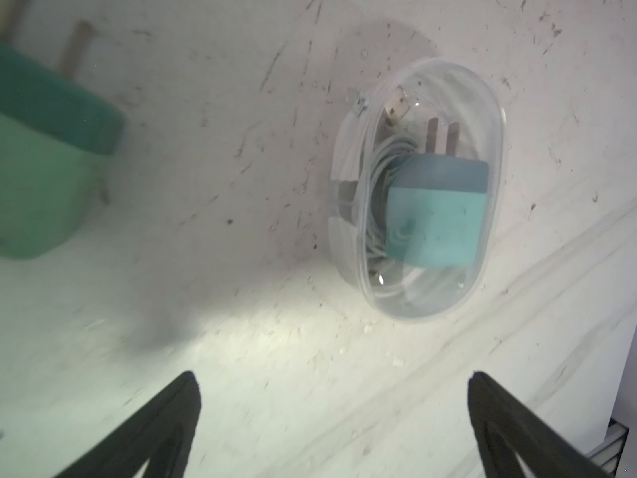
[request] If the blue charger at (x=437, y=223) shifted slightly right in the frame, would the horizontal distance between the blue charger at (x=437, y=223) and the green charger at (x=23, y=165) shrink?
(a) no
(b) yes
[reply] a
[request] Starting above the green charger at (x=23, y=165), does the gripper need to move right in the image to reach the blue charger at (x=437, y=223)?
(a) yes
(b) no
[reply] a
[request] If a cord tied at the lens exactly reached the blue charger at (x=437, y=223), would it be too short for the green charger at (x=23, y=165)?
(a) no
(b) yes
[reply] a
